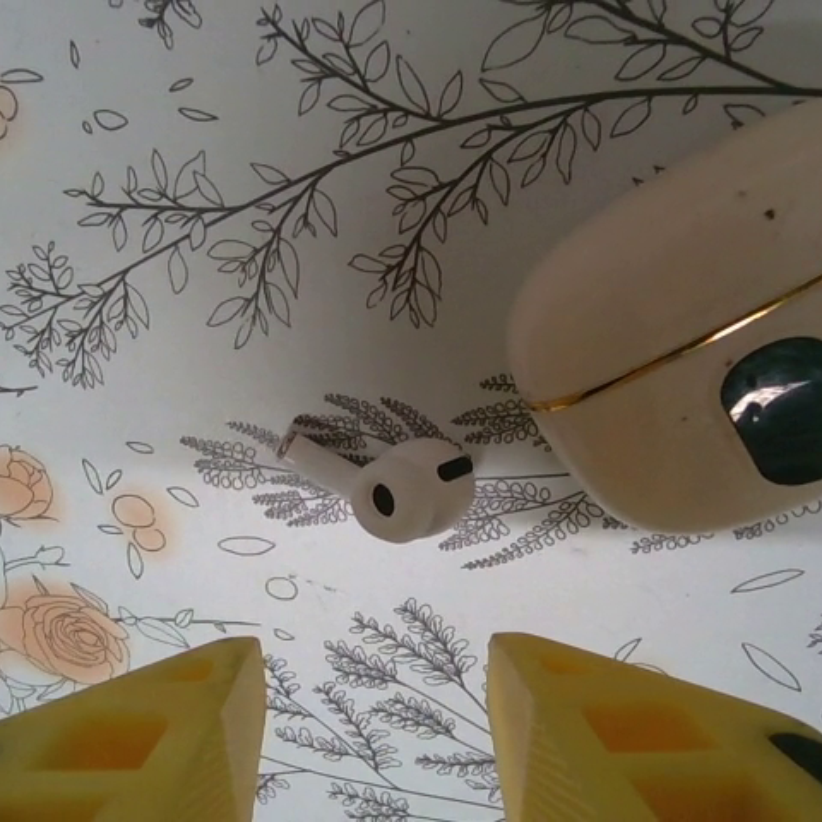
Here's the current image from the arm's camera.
What movement along the gripper's own three axes takes its tips to the round pinkish-tan disc at (723, 327) (inches)? Digits only. Use signs: + is right and up and forward.
(1.5, 1.9, 0.0)
